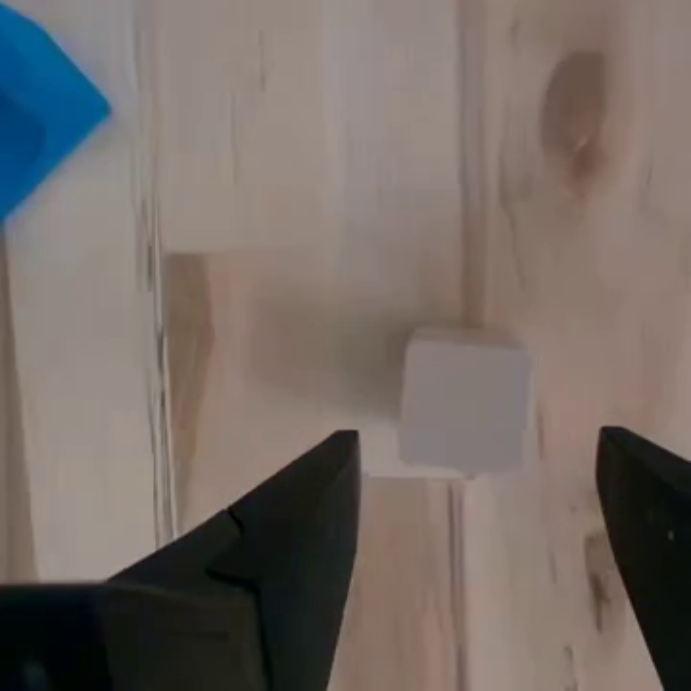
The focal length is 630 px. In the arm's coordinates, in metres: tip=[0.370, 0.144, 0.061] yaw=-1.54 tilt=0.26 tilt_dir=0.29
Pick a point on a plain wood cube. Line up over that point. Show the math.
Plain wood cube: at (463, 400)
Where the gripper would land: (482, 408)
Offset right in the picture ≈ -0.004 m
Offset up in the picture ≈ 0.002 m
Picture right, in the arm's axes = (cos(yaw), sin(yaw)) = (cos(-1.54), sin(-1.54)) = (0.031, -1.000)
Picture up, in the arm's axes = (-sin(yaw), cos(yaw)) = (1.000, 0.031)
Move = offset right * picture right + offset up * picture up = -0.004 * (0.031, -1.000) + 0.002 * (1.000, 0.031) = (0.002, 0.004) m
Target = tip + move = (0.370, 0.144) + (0.002, 0.004) = (0.372, 0.148) m
Length of the move = sqrt(0.002^2 + 0.004^2) = 0.004 m
Already lined up (within 0.02 m)? 0.004 < 0.02, so yes
